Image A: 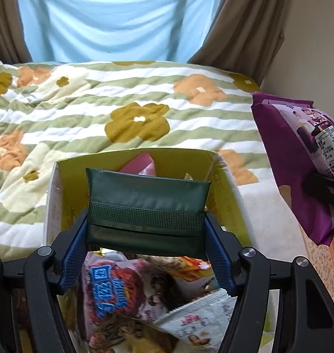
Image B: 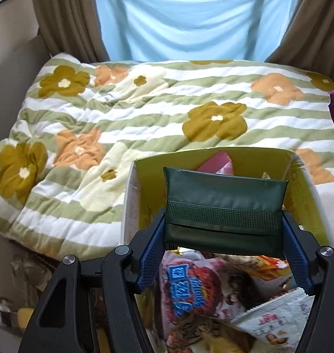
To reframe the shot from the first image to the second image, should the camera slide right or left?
Left

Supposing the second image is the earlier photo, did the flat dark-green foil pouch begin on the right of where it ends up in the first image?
Yes

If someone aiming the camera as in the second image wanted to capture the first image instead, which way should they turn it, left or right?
Right

